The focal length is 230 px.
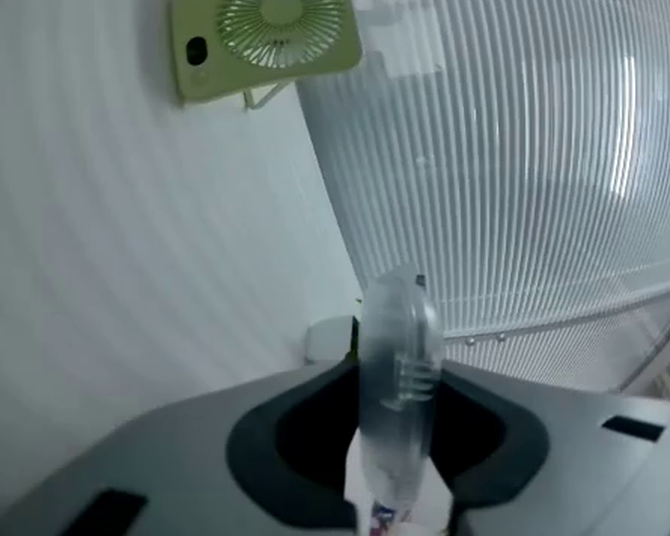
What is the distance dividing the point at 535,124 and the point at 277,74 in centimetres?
44.4

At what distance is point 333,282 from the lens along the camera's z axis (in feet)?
1.469

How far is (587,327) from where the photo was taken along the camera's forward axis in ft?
1.654

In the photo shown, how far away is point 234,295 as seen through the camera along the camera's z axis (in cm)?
22.6

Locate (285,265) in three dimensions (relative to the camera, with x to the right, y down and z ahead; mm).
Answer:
(-68, -3, 313)

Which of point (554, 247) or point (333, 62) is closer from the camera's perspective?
point (333, 62)

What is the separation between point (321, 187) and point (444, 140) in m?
0.255

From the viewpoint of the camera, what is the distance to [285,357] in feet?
0.932

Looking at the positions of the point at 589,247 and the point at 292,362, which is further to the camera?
the point at 589,247

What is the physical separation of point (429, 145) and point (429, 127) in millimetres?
34

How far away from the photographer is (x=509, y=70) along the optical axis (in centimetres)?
23.4

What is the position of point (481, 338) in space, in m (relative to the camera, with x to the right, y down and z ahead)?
(0.476, 0.244, 0.643)

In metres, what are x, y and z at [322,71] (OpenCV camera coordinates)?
(-0.019, -0.178, 0.169)

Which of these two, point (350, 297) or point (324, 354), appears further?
point (350, 297)

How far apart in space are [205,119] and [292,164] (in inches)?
6.55

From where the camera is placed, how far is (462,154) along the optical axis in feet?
1.159

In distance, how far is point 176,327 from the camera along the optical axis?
0.546ft

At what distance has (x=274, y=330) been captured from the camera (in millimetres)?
276

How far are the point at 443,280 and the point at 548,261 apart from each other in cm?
29.0

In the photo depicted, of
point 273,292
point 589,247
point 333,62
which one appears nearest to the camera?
point 333,62

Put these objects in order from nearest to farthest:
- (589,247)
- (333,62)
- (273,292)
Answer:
(333,62)
(273,292)
(589,247)

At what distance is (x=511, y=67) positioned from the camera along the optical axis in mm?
230

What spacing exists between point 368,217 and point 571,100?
493 mm
